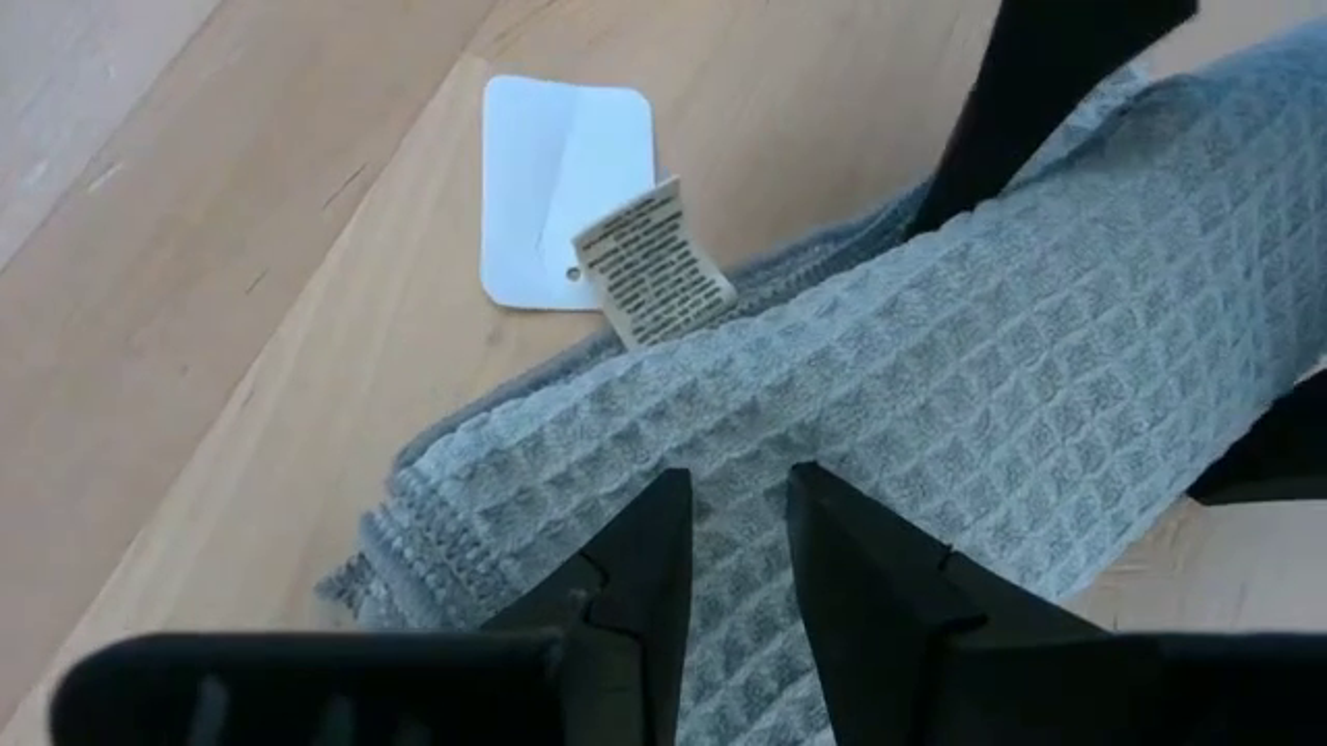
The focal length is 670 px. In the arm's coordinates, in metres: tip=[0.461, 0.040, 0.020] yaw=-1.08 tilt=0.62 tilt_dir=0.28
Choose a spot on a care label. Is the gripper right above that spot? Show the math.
Care label: pixel (652, 260)
Where the gripper would land: (728, 498)
Gap right in the image: about -0.011 m
Gap up in the image: about 0.049 m
Image right, in the arm's axes = (cos(yaw), sin(yaw)) = (cos(-1.08), sin(-1.08)) = (0.471, -0.882)
Image up, in the arm's axes = (-sin(yaw), cos(yaw)) = (0.882, 0.471)
Move = gap right * image right + gap up * image up = -0.011 * (0.471, -0.882) + 0.049 * (0.882, 0.471) = (0.038, 0.033) m
Target = tip + move = (0.461, 0.040) + (0.038, 0.033) = (0.499, 0.073) m
Distance to move = sqrt(0.038^2 + 0.033^2) = 0.050 m
Lined up (within 0.02 m)? 0.050 >= 0.02, so no
